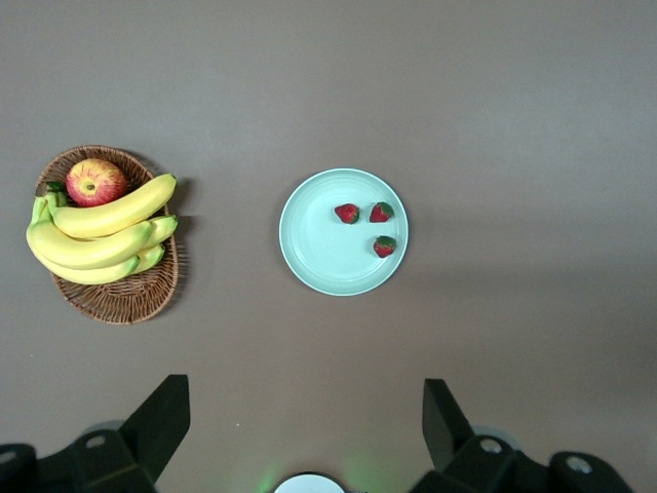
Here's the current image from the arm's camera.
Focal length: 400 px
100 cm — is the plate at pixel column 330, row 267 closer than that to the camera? yes
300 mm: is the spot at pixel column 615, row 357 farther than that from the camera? yes
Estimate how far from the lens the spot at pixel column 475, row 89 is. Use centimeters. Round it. 60
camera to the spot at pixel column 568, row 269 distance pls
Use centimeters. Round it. 65
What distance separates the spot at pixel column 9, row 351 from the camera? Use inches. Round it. 27
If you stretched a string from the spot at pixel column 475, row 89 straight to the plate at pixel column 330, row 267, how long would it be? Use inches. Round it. 14
